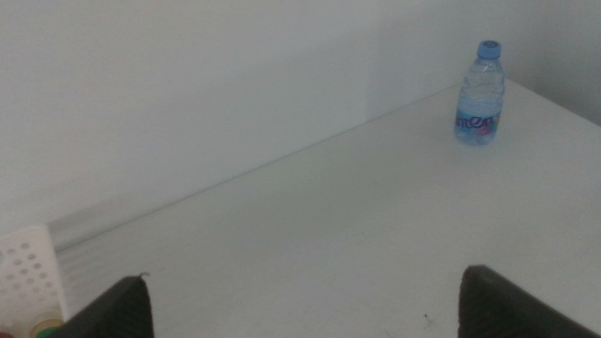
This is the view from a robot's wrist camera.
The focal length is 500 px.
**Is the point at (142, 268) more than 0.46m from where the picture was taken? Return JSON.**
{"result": true}

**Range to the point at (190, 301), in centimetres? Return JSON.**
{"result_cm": 62.0}

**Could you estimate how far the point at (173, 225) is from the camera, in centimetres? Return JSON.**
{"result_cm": 72.2}

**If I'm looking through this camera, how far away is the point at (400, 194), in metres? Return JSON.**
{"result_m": 0.727}

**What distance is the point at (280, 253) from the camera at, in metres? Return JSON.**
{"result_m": 0.666}

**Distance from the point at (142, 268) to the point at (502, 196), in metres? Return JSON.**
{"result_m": 0.496}

